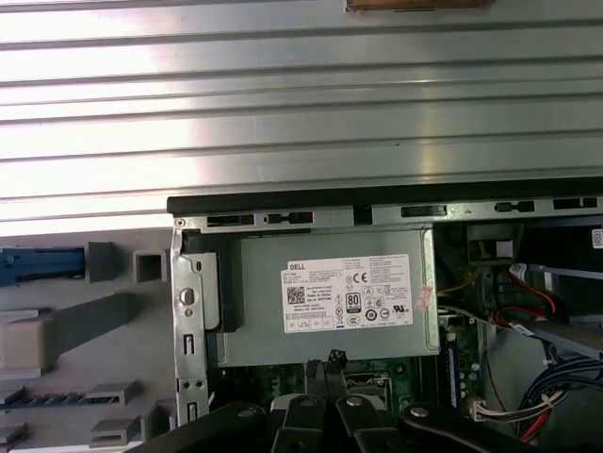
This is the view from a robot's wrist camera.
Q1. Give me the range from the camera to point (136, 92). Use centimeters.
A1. 38 centimeters or so.

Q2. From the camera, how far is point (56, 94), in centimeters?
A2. The depth is 38 centimeters.

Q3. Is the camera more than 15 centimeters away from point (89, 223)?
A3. Yes.

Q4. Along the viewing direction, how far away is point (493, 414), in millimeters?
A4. That's 330 millimeters.

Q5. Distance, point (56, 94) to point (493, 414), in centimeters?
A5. Looks like 52 centimeters.

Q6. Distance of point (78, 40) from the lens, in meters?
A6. Around 0.38 meters.

